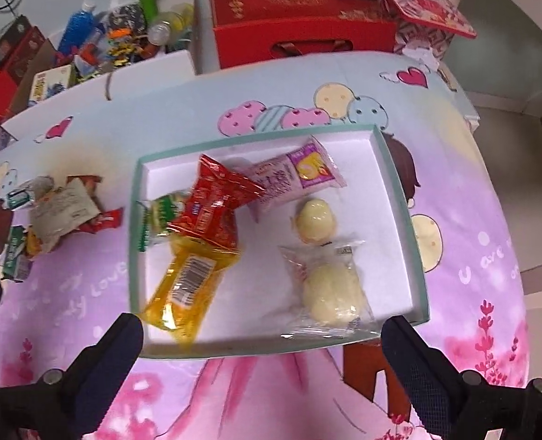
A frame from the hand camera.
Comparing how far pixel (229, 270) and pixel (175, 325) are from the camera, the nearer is pixel (175, 325).
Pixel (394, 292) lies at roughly 27.0 centimeters from the camera.
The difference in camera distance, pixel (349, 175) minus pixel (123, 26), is -13.7 centimeters.
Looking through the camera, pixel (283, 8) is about 39.7 centimeters away.
